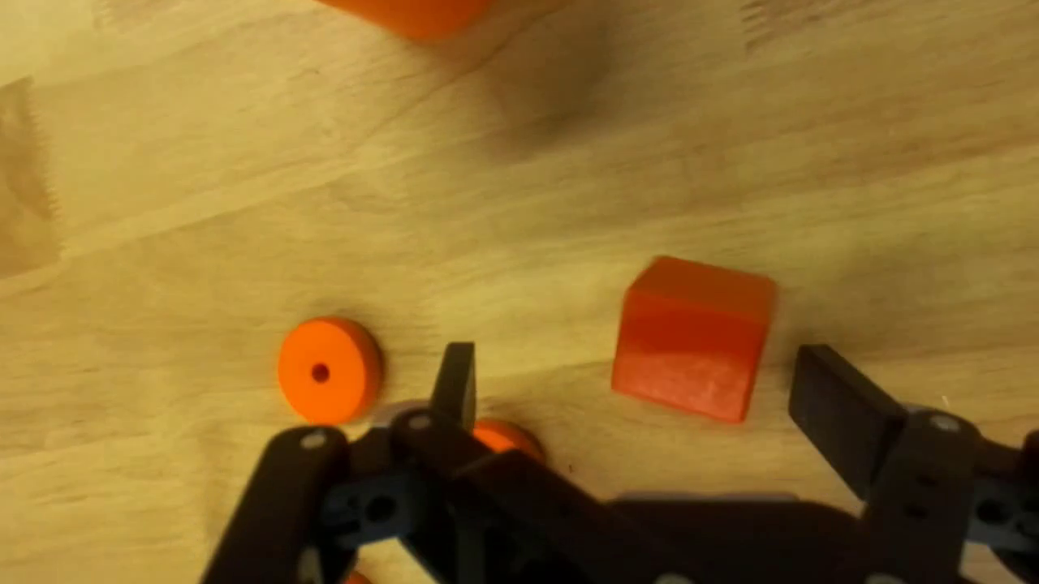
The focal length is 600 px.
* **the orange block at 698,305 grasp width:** 32 mm
